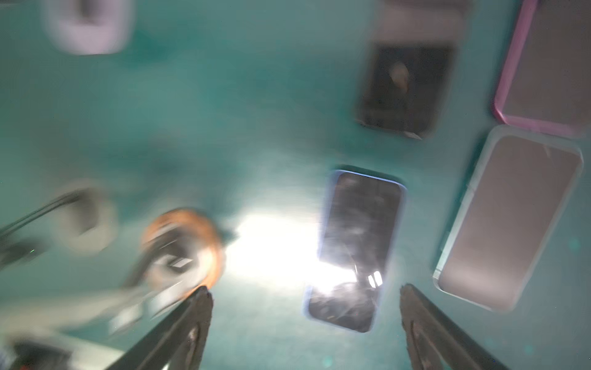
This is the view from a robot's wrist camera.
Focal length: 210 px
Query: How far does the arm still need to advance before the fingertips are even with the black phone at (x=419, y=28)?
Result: 16.0 cm from the fingertips.
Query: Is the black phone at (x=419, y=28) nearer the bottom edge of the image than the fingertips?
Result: No.
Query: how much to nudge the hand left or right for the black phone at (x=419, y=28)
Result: Estimate: 10.8 cm to the right.
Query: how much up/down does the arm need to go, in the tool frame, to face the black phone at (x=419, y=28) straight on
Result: Move 12.0 cm up.
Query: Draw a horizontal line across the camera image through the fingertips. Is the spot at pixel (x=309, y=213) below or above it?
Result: The spot at pixel (x=309, y=213) appears above the fingertips in the camera image.
